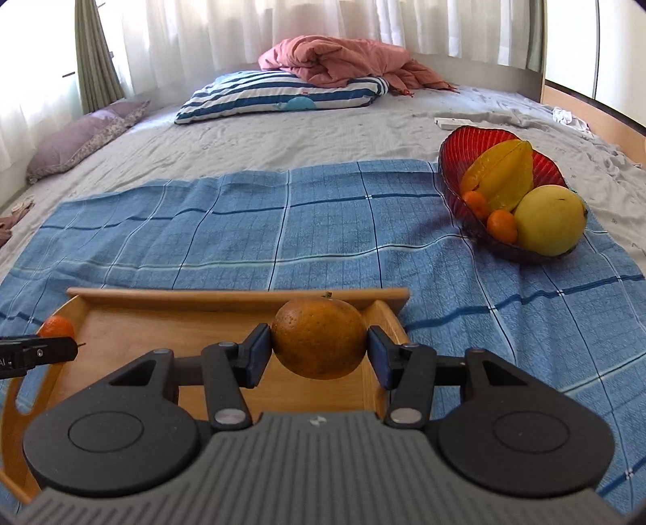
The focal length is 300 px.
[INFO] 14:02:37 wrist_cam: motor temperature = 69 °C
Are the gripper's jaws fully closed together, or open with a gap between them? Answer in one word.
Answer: Open
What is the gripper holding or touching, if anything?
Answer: It is holding a round, brownish-orange fruit between its jaws.
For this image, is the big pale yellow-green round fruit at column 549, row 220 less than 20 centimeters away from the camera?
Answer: no
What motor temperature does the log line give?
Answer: 69 °C
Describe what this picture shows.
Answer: A black gripper holds a round orange fruit over a wooden tray on a bed covered with a blue checked cloth, with a red bowl of fruit nearby and pillows at the back.
